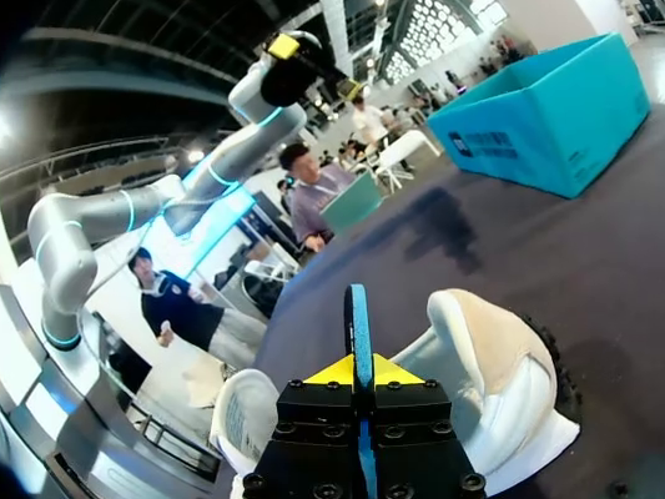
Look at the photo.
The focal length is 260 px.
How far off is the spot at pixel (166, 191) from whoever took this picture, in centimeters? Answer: The depth is 60.8 centimeters.
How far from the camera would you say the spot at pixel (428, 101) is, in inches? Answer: Looks like 239.3 inches.
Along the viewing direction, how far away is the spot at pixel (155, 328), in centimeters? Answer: Somewhere near 153.8 centimeters.
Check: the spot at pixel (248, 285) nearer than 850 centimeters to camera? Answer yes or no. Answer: Yes
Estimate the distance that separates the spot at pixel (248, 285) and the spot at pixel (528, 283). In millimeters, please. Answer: I get 3554 millimeters.
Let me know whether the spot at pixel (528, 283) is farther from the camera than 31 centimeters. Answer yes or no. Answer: No
